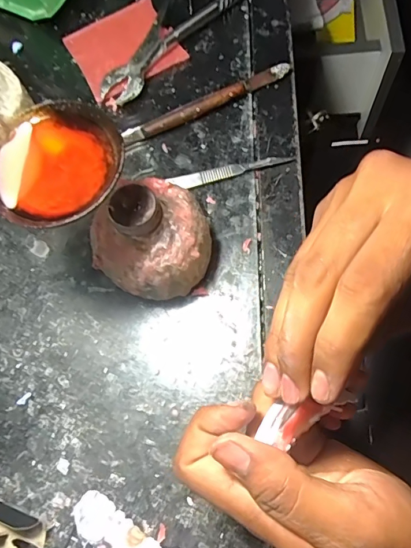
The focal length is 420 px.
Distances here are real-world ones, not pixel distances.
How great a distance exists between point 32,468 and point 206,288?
0.540 feet

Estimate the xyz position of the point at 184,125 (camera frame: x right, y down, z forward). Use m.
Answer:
(-0.016, -0.118, 0.344)

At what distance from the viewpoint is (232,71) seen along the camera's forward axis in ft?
1.179

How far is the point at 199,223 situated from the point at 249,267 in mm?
55

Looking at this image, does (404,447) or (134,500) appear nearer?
(134,500)

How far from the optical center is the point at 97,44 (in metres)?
0.377

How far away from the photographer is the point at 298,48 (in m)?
0.584

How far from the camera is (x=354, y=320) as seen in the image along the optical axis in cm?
14.7

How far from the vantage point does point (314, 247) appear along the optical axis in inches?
6.47

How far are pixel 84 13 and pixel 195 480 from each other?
392mm

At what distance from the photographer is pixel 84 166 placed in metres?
0.228

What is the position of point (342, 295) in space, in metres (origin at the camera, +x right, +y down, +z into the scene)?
(0.051, 0.008, 0.151)

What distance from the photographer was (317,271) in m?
0.159

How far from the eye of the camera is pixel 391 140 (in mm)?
1100

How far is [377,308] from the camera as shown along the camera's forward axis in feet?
0.473

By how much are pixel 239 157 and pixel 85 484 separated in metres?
0.257

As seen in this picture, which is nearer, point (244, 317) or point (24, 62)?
point (244, 317)

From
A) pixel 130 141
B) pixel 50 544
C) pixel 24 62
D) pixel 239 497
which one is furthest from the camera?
pixel 24 62

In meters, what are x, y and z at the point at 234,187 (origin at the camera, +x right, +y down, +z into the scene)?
(0.023, -0.066, 0.324)

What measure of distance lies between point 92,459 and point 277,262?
0.183 m

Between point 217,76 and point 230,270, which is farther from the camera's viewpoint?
point 217,76

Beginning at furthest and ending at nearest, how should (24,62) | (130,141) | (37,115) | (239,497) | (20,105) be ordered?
1. (24,62)
2. (130,141)
3. (20,105)
4. (37,115)
5. (239,497)

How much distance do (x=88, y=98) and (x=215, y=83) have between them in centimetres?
10.7
